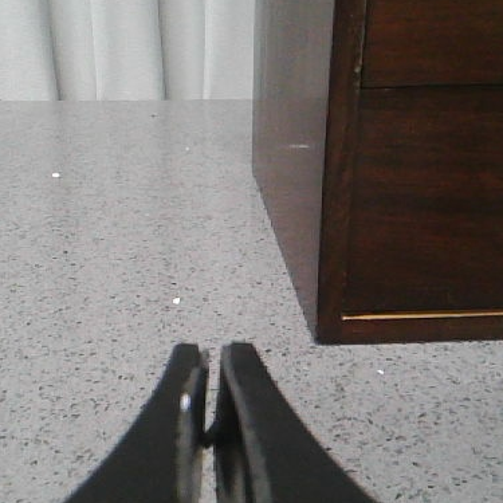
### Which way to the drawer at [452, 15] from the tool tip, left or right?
Right.

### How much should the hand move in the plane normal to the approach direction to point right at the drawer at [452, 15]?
0.091m right, 0.050m up.

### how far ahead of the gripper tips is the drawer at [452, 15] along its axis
About 0.158m.

